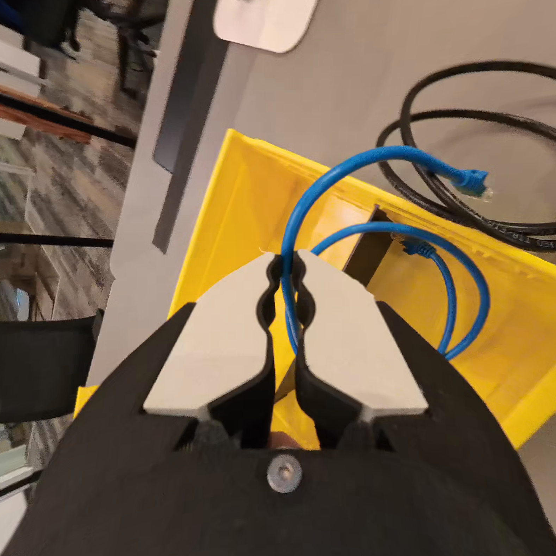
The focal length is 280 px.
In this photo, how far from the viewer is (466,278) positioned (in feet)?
0.746

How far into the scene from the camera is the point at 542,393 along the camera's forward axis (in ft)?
0.542

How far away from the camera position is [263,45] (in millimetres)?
342

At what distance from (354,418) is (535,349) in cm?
22.0

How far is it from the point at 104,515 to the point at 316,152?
325mm

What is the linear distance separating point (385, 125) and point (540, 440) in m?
0.288

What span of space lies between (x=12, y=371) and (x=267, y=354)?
48.33 inches

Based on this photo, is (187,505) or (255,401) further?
(255,401)

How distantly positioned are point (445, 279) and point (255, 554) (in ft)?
0.656

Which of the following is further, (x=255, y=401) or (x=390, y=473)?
(x=255, y=401)

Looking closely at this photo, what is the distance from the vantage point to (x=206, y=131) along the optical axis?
1.375 ft

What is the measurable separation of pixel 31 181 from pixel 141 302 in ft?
12.929

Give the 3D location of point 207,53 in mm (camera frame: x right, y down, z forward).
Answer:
(-101, -326, 410)

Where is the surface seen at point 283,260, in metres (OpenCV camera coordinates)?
(0.003, -0.009, 0.131)

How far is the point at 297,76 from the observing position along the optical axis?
0.320 meters

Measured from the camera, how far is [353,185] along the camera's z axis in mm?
183

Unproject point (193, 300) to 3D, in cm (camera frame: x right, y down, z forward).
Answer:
(-9.3, 2.4, 31.6)

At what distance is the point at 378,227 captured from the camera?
0.170 meters

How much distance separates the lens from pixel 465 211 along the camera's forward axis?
0.136 metres

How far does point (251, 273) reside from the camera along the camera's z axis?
0.357ft
